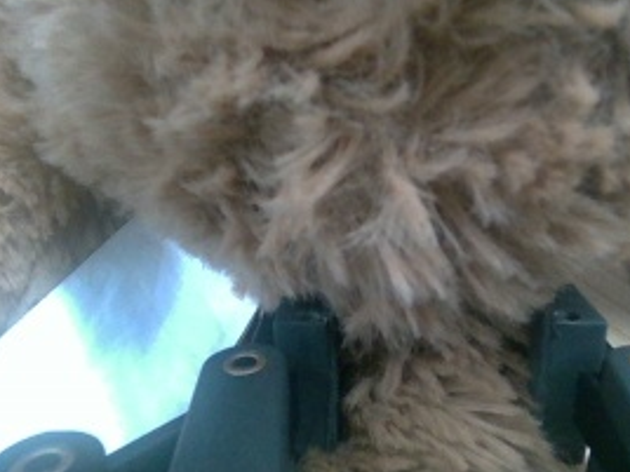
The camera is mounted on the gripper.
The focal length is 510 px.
Input: what depth is the point at [560, 146] at
Measure in meters.
Output: 0.063 meters.
Input: How far off is the point at [149, 5] from whoever took this picture (meters)?
Output: 0.073 meters.
Input: Please tell me the depth of the bear located at [405, 120] as seen from the camera. Measure in meters.
Output: 0.067 meters.
Input: How much more depth does the point at [304, 407] have than the point at [224, 440] (meters)?
Output: 0.020 meters.
Input: Say the depth of the point at [229, 144]. Measure in meters.
Output: 0.074 meters.
Input: What depth does the camera see the point at [106, 69] at (meters)?
Output: 0.079 meters.
Input: Length of the straight line joining the bear located at [405, 120] and the point at [106, 69] (meters)?
Output: 0.045 meters.
